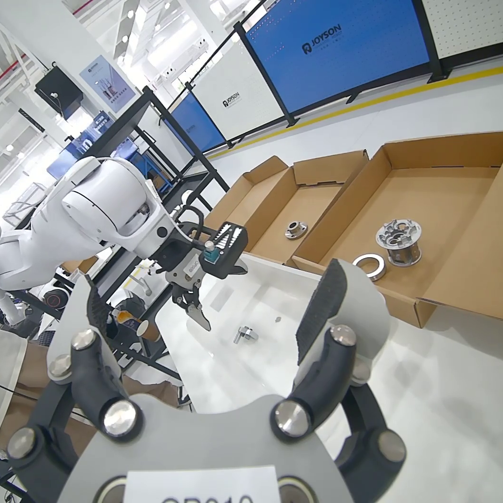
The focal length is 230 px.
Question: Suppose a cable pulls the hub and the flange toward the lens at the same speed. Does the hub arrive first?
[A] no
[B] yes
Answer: [B] yes

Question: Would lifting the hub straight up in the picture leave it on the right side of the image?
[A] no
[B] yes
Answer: [B] yes

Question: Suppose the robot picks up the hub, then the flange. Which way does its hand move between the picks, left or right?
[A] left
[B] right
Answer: [A] left

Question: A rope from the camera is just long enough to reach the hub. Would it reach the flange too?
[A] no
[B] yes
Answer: [A] no

